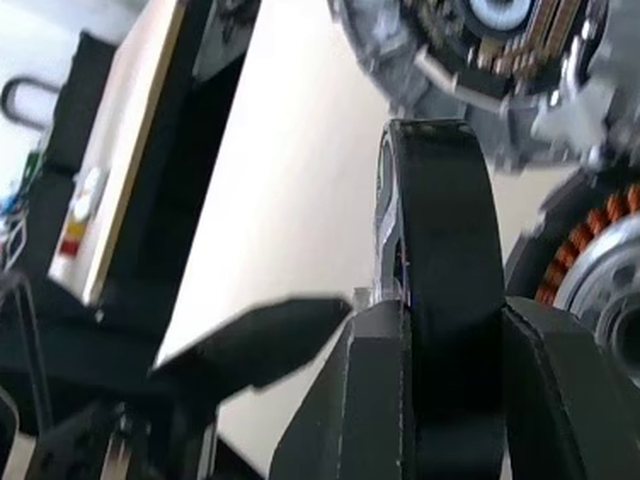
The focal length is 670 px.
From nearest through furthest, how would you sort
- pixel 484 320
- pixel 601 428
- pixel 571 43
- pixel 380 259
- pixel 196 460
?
pixel 601 428, pixel 484 320, pixel 380 259, pixel 571 43, pixel 196 460

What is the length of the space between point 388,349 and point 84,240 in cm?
114.3

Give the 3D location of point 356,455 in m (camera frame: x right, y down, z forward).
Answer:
(0.004, 0.021, 0.064)

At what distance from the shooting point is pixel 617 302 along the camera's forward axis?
15.5 centimetres

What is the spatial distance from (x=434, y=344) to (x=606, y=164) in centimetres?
9.2

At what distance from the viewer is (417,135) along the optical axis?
10.7 cm

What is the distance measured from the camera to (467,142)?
0.347 feet

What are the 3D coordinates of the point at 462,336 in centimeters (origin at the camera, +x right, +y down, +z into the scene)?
(1.9, 1.3, 8.9)

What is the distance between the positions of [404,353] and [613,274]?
0.099 m

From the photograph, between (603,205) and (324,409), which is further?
(603,205)

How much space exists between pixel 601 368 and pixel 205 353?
0.512 feet

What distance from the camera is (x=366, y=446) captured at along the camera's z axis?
0.214 feet

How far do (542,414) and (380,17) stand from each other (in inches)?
4.68

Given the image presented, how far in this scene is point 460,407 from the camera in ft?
0.291

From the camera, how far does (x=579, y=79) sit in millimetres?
150

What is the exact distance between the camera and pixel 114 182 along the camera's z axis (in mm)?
1058

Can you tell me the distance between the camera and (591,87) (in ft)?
0.486

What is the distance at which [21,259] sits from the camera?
55.93 inches

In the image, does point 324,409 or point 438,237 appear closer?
point 324,409

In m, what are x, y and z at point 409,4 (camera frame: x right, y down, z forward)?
(0.022, -0.057, 0.159)

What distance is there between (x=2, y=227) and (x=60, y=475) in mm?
1520

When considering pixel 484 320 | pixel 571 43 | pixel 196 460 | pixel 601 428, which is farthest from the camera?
pixel 196 460

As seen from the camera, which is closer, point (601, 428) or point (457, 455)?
point (601, 428)
